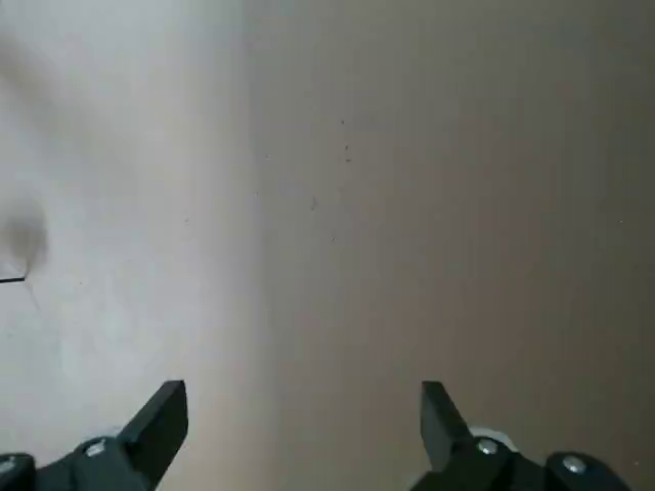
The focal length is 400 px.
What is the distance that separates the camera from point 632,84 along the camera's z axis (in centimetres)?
55.3

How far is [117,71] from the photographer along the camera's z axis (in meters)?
0.58

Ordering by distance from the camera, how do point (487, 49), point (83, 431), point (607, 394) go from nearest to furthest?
point (487, 49)
point (607, 394)
point (83, 431)

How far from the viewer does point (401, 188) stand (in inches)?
22.83

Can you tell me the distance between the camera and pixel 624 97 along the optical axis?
55.5 centimetres

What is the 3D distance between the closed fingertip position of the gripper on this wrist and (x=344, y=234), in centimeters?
44.1

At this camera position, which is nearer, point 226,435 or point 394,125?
point 394,125

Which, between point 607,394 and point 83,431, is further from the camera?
point 83,431

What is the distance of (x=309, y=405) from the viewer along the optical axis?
61.8 cm

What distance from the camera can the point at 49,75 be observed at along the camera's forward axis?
58.2 centimetres

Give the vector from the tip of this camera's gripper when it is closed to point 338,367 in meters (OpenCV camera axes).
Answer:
(0.023, 0.131, 0.455)

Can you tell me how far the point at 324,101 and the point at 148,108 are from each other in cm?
26.1

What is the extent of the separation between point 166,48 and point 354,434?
0.65 m

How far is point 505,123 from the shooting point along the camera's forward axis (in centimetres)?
56.5

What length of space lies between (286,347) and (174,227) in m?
0.25

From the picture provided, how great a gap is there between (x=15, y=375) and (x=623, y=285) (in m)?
0.95

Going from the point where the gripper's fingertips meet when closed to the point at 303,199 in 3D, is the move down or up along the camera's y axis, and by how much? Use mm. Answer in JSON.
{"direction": "up", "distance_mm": 125}

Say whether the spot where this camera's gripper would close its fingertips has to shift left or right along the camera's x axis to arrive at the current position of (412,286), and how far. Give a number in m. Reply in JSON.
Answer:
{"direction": "right", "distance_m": 0.134}

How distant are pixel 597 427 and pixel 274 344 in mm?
511

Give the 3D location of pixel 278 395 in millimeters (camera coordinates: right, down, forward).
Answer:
(-78, 232, 618)

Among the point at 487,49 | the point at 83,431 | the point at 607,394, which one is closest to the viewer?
the point at 487,49

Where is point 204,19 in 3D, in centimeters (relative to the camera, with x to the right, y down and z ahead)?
(-17.9, -32.7, 56.5)

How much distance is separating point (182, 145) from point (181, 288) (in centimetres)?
21.6

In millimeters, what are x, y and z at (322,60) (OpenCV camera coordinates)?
(-9, -267, 566)

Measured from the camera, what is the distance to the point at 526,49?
1.817 ft

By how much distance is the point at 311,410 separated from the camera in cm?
61.9

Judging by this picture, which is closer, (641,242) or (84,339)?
(641,242)
